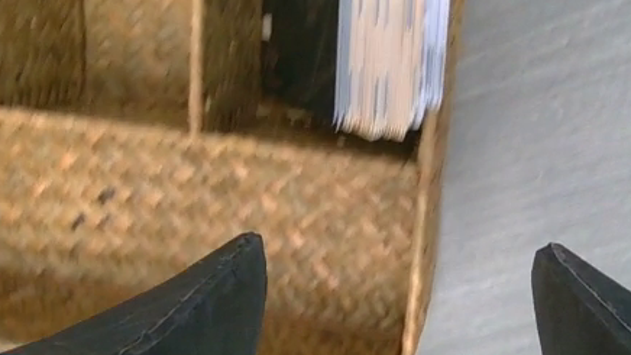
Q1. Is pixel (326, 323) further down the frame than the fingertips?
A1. yes

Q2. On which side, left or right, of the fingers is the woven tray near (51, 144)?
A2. left

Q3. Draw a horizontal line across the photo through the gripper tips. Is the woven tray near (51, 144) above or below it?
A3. above

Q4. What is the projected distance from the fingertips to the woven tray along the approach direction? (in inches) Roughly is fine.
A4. 5

